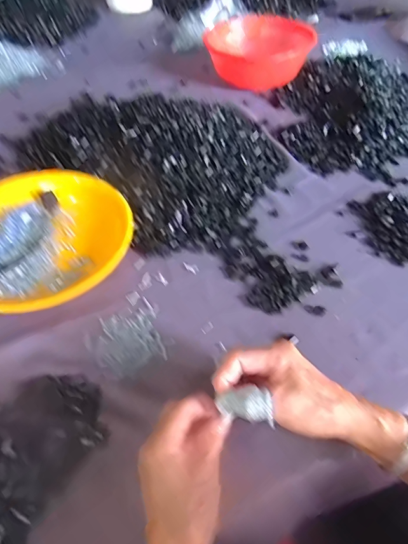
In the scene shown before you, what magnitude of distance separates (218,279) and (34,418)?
26.1 cm

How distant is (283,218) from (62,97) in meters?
0.56

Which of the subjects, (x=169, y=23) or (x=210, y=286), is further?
(x=169, y=23)

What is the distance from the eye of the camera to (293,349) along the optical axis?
0.32 m

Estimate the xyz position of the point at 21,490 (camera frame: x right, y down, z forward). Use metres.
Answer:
(-0.161, 0.193, 0.324)

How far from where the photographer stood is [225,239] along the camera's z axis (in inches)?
20.64

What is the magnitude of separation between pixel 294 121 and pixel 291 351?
56.1 cm

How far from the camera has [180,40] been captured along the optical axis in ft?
3.27

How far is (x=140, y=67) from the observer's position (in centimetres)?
91.8

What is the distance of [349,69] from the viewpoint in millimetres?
846

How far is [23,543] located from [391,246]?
20.98 inches

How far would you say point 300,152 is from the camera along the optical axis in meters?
0.66

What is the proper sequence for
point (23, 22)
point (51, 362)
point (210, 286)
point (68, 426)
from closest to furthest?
point (68, 426), point (51, 362), point (210, 286), point (23, 22)

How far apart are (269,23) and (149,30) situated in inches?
16.87

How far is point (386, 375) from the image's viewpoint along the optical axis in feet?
1.33

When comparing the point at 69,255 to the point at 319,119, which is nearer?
the point at 69,255

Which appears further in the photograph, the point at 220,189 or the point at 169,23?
the point at 169,23

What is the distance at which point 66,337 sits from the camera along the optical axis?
0.42m

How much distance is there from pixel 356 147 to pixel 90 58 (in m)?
0.73

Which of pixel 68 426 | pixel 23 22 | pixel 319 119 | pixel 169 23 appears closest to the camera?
pixel 68 426

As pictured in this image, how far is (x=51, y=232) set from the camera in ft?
1.70

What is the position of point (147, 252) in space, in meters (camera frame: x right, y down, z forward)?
(-0.079, -0.027, 0.510)

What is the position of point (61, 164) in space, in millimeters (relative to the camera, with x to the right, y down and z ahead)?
(-231, -174, 592)
